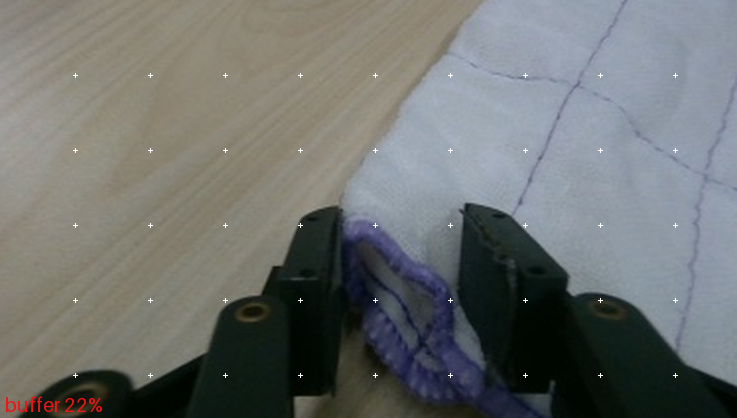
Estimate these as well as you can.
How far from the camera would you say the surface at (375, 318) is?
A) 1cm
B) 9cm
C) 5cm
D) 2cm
B) 9cm
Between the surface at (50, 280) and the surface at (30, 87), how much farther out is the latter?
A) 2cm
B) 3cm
B) 3cm
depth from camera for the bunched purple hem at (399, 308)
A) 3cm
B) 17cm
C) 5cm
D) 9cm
D) 9cm
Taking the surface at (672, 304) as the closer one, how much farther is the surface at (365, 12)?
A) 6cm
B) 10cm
A) 6cm
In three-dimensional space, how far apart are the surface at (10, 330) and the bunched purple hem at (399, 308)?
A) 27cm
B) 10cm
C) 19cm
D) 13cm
B) 10cm
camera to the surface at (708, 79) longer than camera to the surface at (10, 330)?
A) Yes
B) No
A) Yes
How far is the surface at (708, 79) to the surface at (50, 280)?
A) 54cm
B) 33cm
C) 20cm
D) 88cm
C) 20cm
